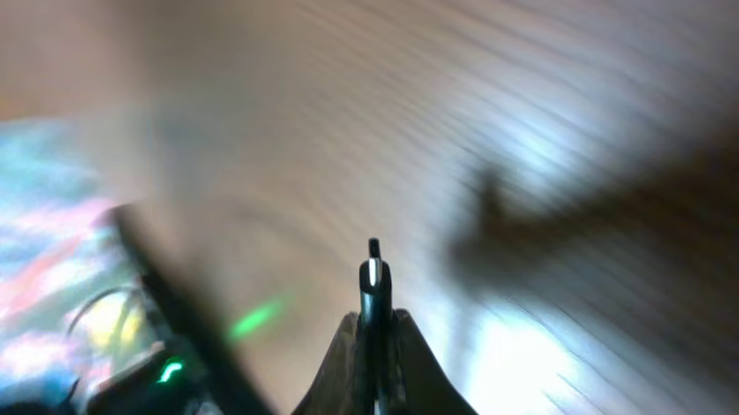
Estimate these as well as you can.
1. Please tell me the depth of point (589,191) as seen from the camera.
approx. 7.1 cm
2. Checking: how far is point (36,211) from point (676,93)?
approx. 94.0 cm
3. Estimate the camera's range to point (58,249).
approx. 78.6 cm
